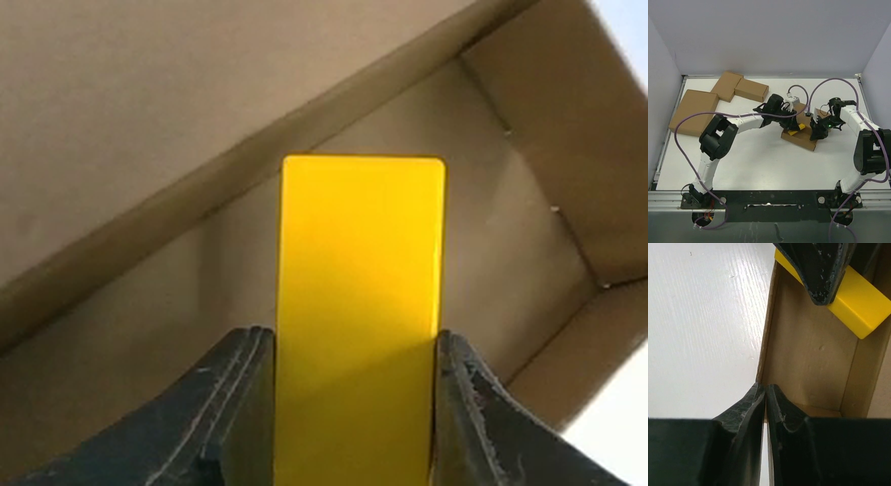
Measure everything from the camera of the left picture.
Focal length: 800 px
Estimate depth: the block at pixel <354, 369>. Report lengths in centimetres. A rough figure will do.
14 centimetres
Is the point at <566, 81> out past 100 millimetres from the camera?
Yes
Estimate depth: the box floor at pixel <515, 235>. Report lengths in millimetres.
251 millimetres
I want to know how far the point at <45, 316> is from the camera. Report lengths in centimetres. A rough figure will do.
17 centimetres
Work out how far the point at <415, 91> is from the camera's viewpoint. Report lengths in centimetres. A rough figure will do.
23 centimetres
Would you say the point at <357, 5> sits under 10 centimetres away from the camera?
No
